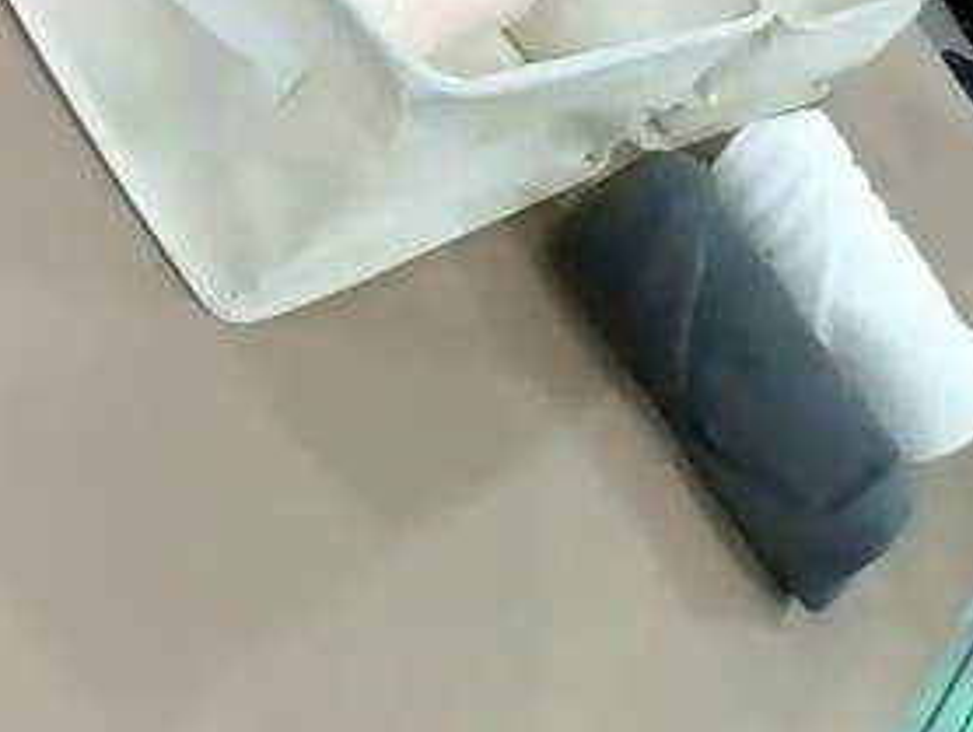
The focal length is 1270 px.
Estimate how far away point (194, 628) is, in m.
0.39
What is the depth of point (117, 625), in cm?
37.5
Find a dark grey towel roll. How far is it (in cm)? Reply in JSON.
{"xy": [782, 443], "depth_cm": 55.6}
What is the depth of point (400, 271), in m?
0.52
